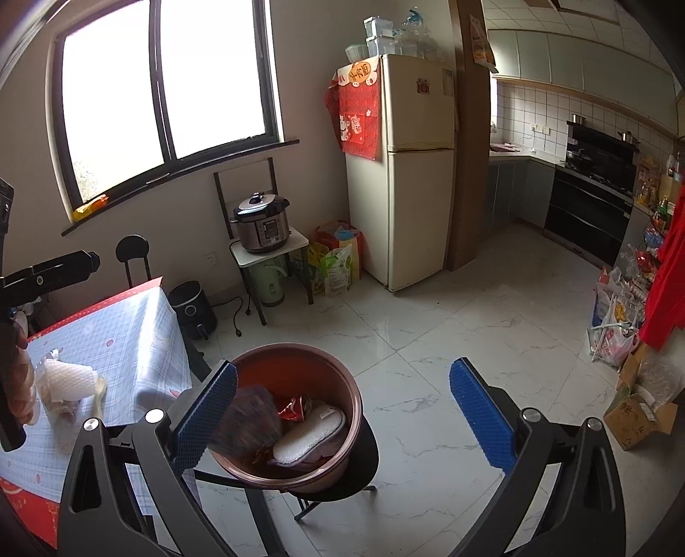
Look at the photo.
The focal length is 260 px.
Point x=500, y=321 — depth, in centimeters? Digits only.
135.8
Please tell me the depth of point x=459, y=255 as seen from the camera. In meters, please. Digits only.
1.733
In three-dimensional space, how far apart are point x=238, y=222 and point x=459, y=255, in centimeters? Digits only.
144.6
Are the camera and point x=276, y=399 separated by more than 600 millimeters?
No.
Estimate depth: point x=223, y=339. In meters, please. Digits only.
1.425
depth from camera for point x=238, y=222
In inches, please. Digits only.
47.4
